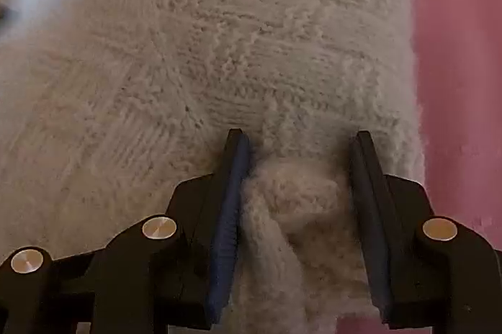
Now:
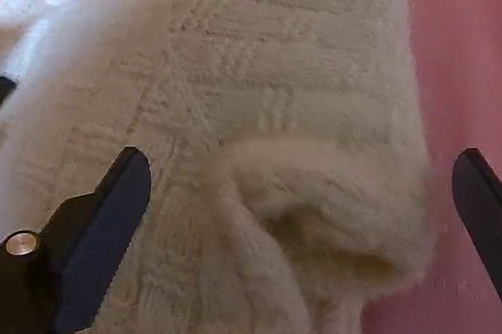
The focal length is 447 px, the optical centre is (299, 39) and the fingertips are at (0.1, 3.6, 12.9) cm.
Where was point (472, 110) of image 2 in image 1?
[464, 100]
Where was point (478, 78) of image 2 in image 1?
[471, 64]
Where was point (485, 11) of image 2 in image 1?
out of view
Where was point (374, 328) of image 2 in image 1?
out of view
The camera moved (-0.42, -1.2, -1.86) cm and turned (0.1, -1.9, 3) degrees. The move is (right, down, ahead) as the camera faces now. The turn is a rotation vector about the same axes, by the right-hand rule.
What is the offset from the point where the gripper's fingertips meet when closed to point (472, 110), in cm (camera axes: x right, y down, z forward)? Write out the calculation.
Match in image 1: (464, 100)
Lens distortion: too large to triangulate
Estimated depth: about 17.6 cm
Right of the camera: about 7.2 cm
Down from the camera: about 3.0 cm
Offset = (right, down, depth) - fingertips = (7.2, 3.0, 17.6) - (0.1, 3.6, 12.9) = (7.1, -0.6, 4.7) cm
Is that point where the fingertips would close? no
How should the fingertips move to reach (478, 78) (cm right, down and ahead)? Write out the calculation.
Match in image 1: (471, 64)
Lens distortion: too large to triangulate
Estimated depth: about 18.7 cm
Right of the camera: about 8.0 cm
Down from the camera: about 1.7 cm
Offset = (right, down, depth) - fingertips = (8.0, 1.7, 18.7) - (0.1, 3.6, 12.9) = (7.9, -1.9, 5.8) cm
Is that point where the fingertips would close? no
